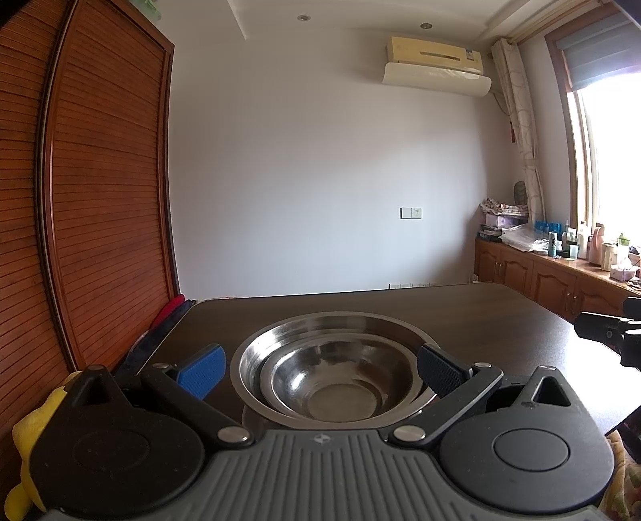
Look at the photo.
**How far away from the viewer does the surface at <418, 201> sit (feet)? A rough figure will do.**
approximately 7 feet

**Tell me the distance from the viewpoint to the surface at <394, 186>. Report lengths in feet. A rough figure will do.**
approximately 7 feet

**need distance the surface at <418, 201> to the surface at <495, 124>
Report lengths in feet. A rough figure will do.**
approximately 3 feet

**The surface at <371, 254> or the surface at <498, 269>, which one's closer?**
the surface at <498, 269>

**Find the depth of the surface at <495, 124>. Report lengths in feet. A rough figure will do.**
approximately 6 feet

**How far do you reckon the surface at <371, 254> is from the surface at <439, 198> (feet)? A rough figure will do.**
approximately 2 feet

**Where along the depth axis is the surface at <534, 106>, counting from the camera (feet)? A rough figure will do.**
approximately 5 feet

